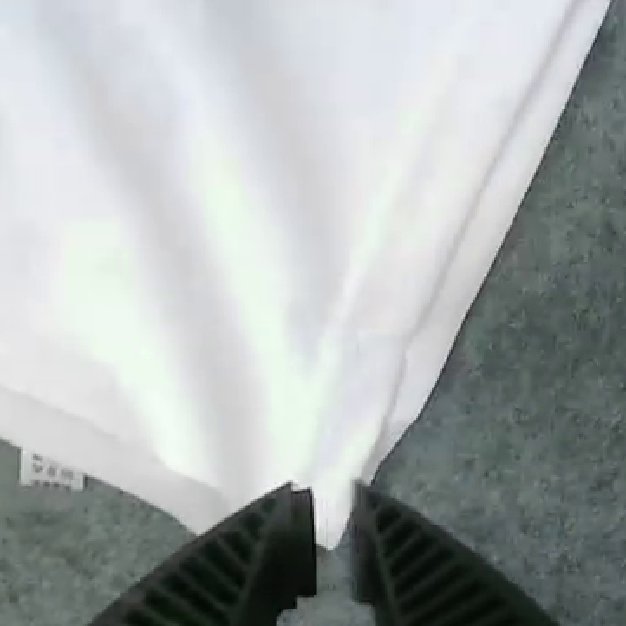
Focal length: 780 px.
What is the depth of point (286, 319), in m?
0.17
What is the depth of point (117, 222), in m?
0.16
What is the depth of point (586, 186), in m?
0.17
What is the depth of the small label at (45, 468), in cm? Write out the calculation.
Real size ≈ 1.3 cm
Edge pixels: (20, 466), (83, 473)
Apparent size = √((83 − 20)² + (473 − 466)²) = 63 px
Distance = focal length × real size / apparent size = 780 × 1.3 / 63 = 16.1 cm
